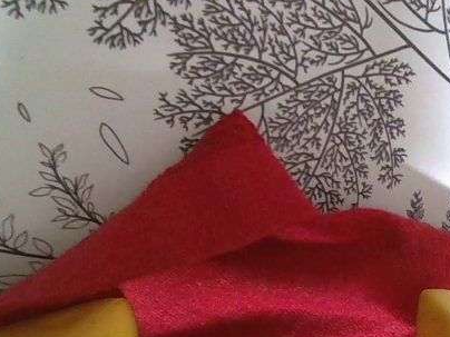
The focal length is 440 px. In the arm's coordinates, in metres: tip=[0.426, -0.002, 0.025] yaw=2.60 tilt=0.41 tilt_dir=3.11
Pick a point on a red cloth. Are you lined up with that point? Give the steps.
Red cloth: pixel (275, 307)
Going straight down, the gripper lands at: (264, 299)
Gap right in the image ≈ 0.002 m
Gap up in the image ≈ -0.002 m
Image right, in the arm's axes = (cos(yaw), sin(yaw)) = (cos(2.60), sin(2.60)) = (-0.857, 0.516)
Image up, in the arm's axes = (-sin(yaw), cos(yaw)) = (-0.516, -0.857)
Move = gap right × image right + gap up × image up = 0.002 × (-0.857, 0.516) + (-0.002) × (-0.516, -0.857) = (-0.001, 0.003) m
Target = tip + move = (0.426, -0.002) + (-0.001, 0.003) = (0.425, 0.001) m
Length of the move = √((-0.001)² + 0.003²) = 0.003 m
Lined up (within 0.02 m)? 0.003 < 0.02, so yes
